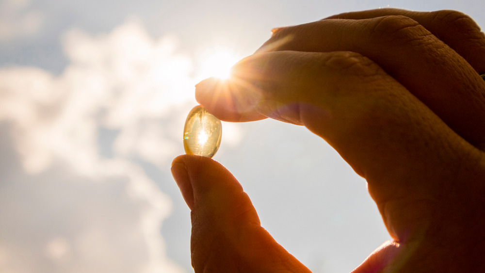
Ignore everything else; how wide is the oval capsule at pixel <202, 133>? Tell me briefly.
Answer:
Around 11 millimetres across.
Give me the depth of the oval capsule at pixel <202, 133>. Tell me briefly.
Answer:
Approximately 98 millimetres.
